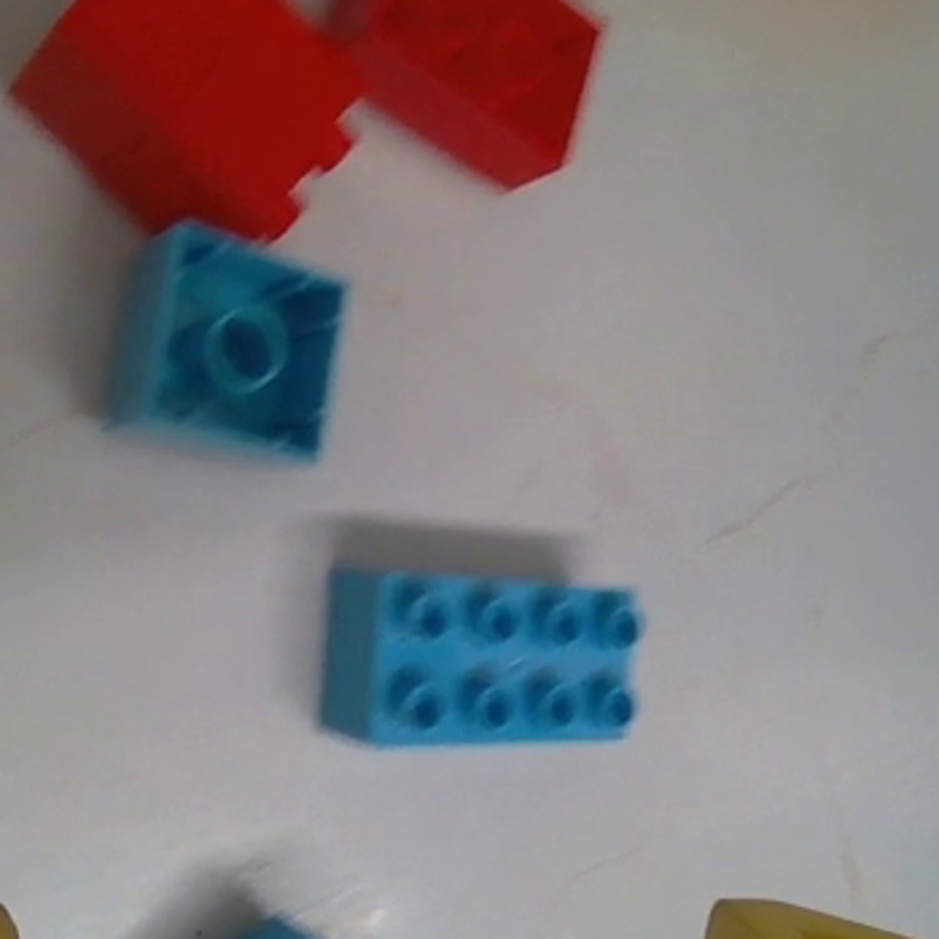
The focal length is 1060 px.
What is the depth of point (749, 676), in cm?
26.7
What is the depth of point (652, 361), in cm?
24.7
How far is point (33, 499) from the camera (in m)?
0.174
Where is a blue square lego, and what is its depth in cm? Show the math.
Pixel: (224, 356)
Opposite edges: (126, 318), (332, 360)
Span in the image = sqrt((332 - 126)^2 + (360 - 318)^2) = 210 px
True span: about 3.4 cm
Distance from the camera = focal length * true span / span in the image = 1060 * 3.4 / 210 = 17.2 cm
